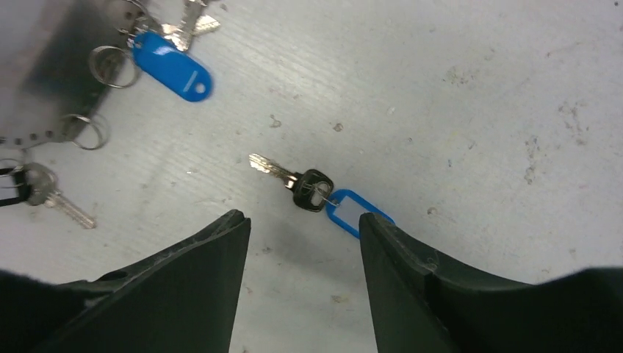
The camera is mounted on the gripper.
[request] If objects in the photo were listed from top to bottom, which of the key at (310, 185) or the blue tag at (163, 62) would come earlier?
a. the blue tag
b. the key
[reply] a
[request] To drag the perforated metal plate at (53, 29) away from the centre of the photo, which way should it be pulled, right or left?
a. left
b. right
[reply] a
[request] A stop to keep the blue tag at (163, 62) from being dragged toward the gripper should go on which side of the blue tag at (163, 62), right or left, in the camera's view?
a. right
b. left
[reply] a
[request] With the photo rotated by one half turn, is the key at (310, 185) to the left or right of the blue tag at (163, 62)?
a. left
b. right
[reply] a
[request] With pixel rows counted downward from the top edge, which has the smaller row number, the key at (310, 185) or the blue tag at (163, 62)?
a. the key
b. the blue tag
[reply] b
